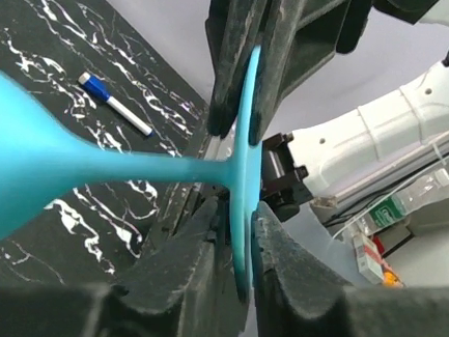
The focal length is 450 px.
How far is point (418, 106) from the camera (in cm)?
46.8
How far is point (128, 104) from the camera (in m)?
0.58
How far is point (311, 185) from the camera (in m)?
0.50
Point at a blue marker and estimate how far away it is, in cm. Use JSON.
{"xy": [90, 82], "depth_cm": 52.6}
